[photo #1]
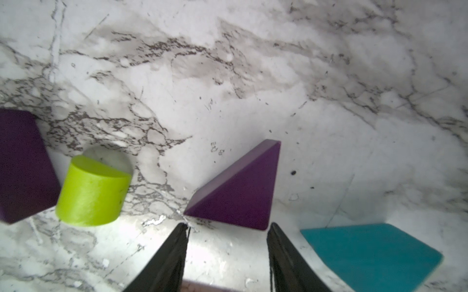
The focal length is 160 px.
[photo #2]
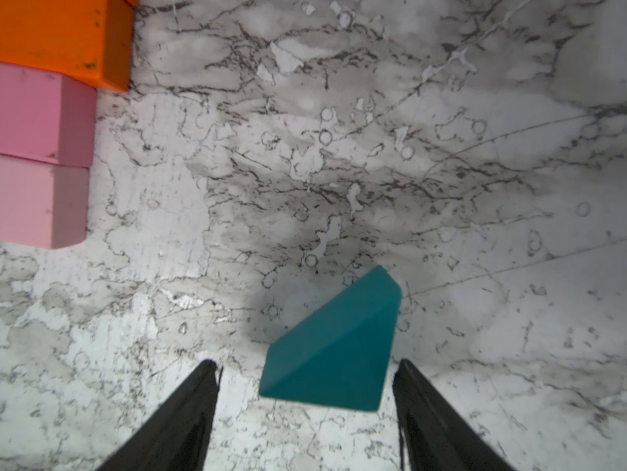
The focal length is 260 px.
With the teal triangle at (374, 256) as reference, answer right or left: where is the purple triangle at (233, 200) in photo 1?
Left.
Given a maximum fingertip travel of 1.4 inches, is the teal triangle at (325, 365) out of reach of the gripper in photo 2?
No.
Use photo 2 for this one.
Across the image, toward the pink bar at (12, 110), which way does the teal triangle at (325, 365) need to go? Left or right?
Left.
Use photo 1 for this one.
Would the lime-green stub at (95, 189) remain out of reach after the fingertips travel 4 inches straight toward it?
No.
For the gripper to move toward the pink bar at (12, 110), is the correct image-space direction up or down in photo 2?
Up.
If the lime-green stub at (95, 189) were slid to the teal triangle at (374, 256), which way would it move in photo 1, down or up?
Down.
